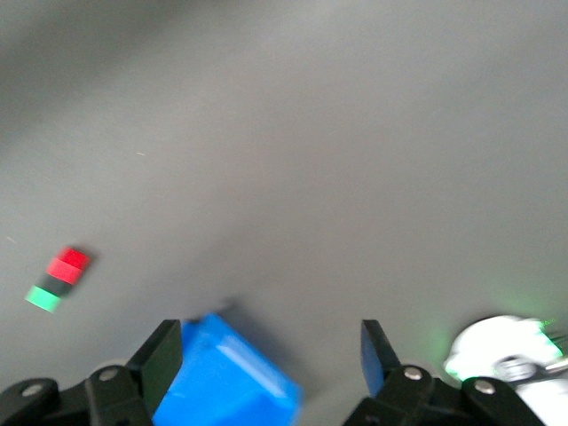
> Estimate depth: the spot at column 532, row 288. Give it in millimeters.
660 mm
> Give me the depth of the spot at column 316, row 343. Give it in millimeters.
670 mm
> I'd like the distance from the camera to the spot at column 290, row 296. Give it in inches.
25 in
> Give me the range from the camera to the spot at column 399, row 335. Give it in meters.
0.68 m
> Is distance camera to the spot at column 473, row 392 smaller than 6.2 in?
Yes
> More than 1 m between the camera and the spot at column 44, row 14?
No
